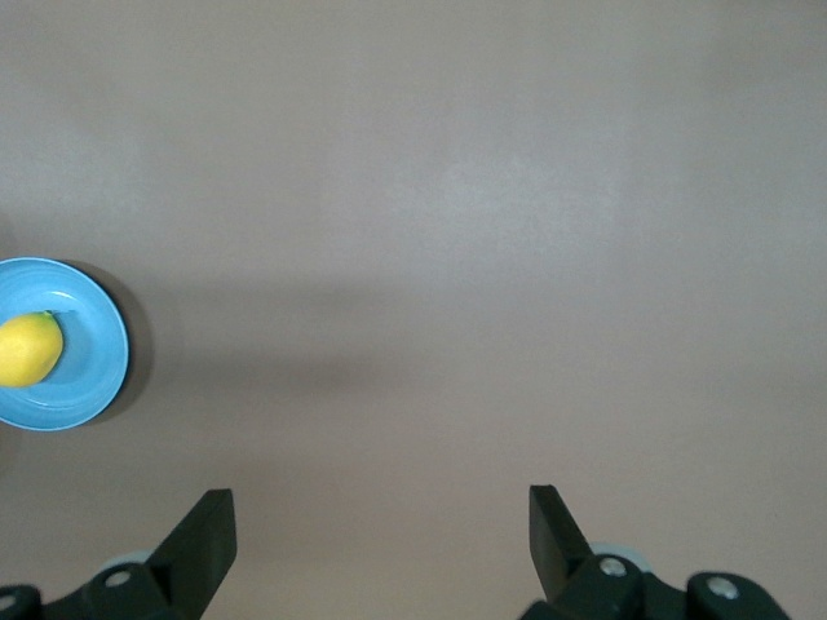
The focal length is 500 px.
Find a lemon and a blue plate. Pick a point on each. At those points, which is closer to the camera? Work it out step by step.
Lemon: pixel (26, 349), depth ≈ 51.8 cm
Blue plate: pixel (85, 381), depth ≈ 57.5 cm
Comparison: 51.8 < 57.5
Answer: lemon
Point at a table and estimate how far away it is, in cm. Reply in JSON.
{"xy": [381, 525], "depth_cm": 61.4}
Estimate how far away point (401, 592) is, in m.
0.625
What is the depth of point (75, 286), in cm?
56.2
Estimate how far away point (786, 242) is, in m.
0.567
